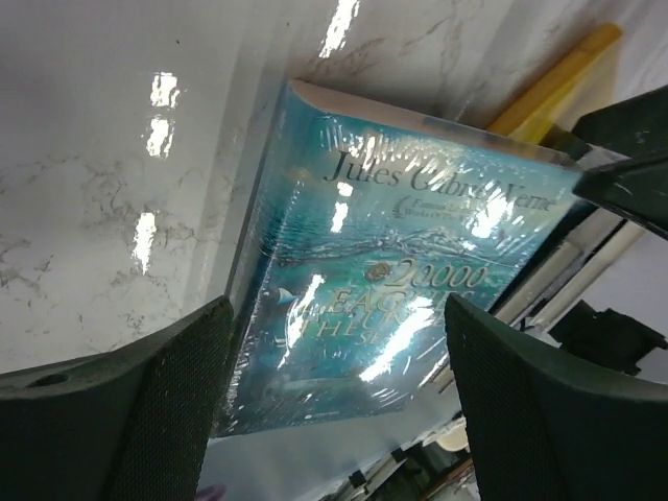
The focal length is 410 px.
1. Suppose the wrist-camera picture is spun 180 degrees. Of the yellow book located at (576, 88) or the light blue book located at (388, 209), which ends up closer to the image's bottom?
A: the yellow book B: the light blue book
A
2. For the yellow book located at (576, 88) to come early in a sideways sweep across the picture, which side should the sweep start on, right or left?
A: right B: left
A
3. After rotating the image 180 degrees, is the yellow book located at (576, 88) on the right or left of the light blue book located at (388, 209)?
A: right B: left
B
